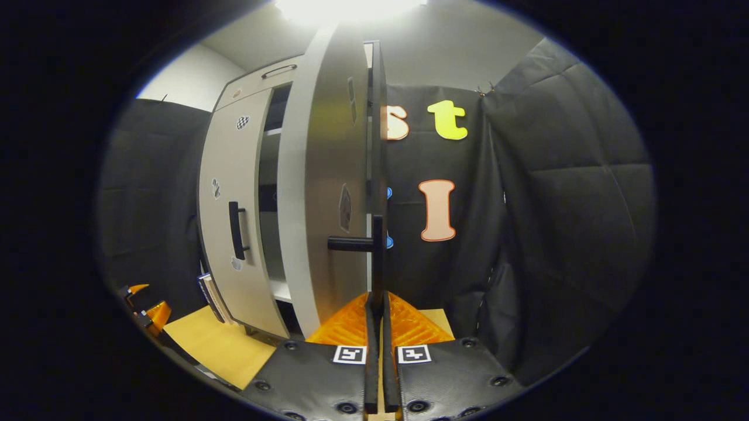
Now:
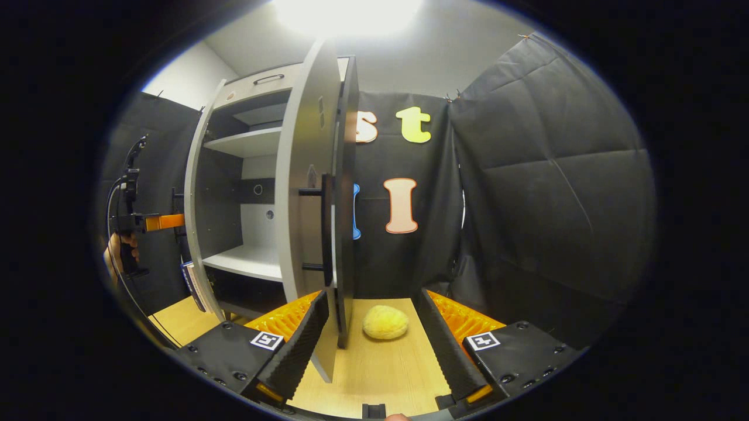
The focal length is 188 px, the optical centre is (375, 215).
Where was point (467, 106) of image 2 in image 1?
[505, 100]
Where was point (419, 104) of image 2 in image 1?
[451, 97]
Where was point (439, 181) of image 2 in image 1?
[478, 183]
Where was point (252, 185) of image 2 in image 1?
[272, 191]
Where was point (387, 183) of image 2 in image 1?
[422, 186]
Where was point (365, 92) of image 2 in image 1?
[391, 85]
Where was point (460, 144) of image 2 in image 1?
[500, 141]
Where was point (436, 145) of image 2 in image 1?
[473, 142]
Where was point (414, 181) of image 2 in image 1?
[452, 183]
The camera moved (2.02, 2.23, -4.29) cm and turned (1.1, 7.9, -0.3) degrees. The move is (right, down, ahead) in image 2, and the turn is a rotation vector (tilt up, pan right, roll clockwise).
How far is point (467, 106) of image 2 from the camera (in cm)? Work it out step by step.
Match in image 1: (505, 100)
Lens distortion: too large to triangulate
Estimated depth: about 34.2 cm
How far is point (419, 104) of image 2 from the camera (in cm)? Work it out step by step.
Match in image 1: (451, 97)
Lens distortion: too large to triangulate
Estimated depth: about 45.6 cm
